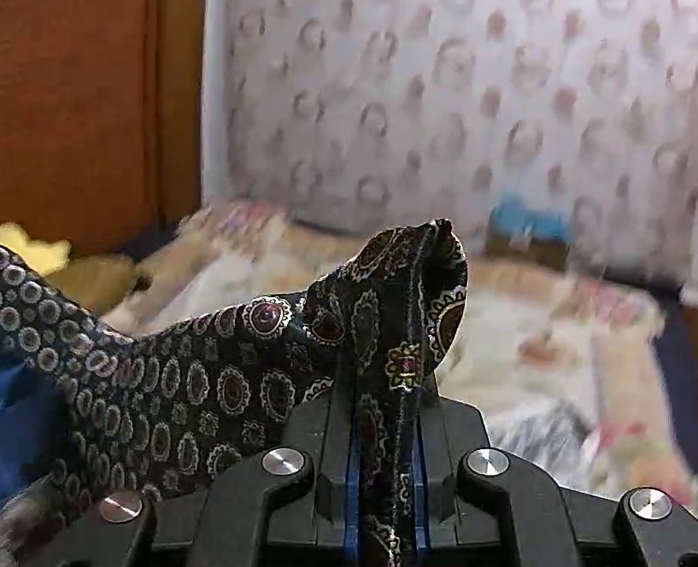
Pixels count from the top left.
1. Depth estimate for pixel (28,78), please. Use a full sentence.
From the viewpoint of this photo, pixel (28,78) is 97.4 centimeters away.
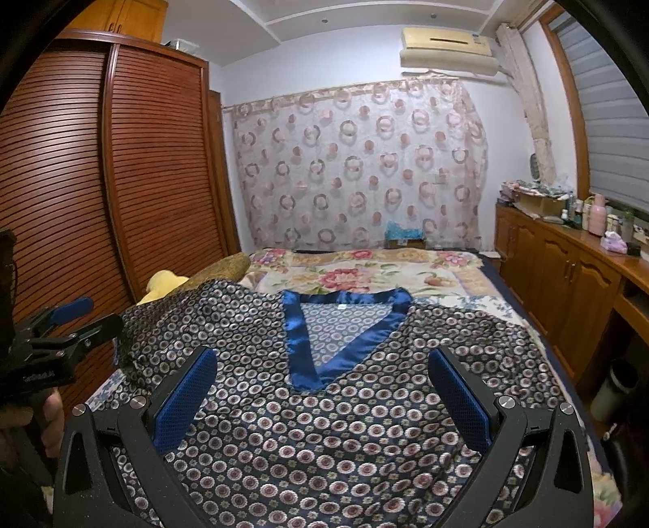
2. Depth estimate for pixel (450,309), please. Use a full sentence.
From the viewpoint of this photo, pixel (450,309) is 38.2 centimeters away.
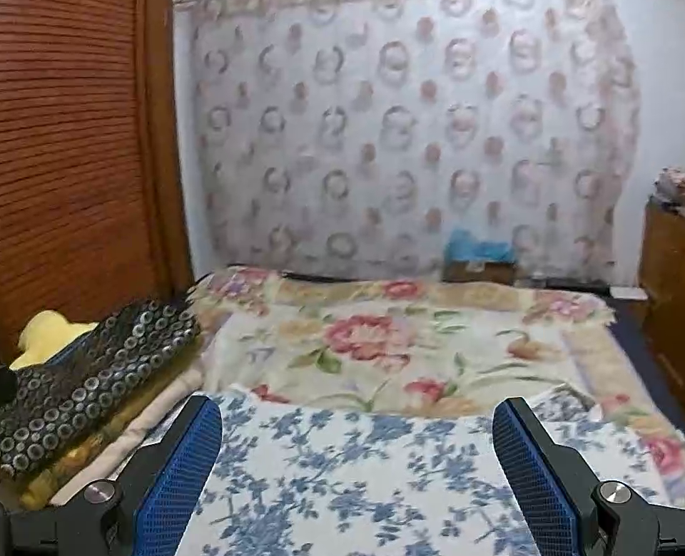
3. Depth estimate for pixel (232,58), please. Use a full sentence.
From the viewpoint of this photo, pixel (232,58) is 205.5 centimeters away.
